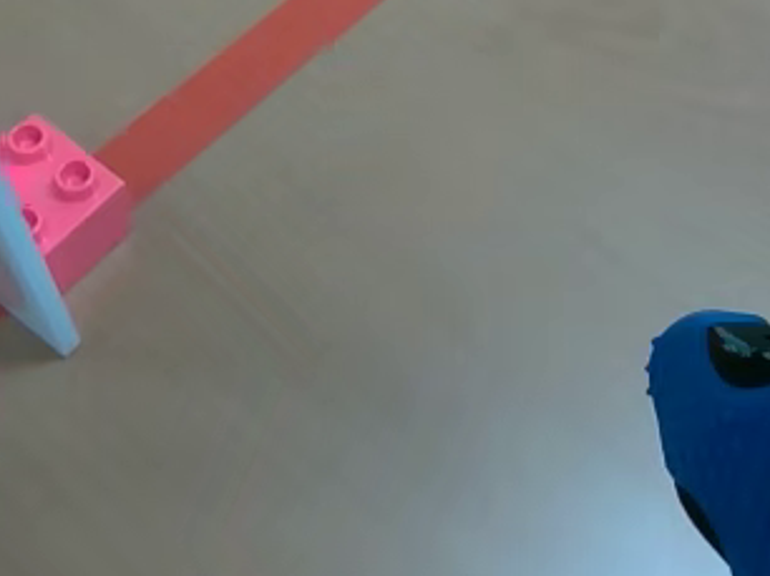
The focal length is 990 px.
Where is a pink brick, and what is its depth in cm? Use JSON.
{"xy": [71, 199], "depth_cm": 22.5}
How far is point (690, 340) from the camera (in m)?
0.106
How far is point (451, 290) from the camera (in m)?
0.243
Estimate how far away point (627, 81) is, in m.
0.274
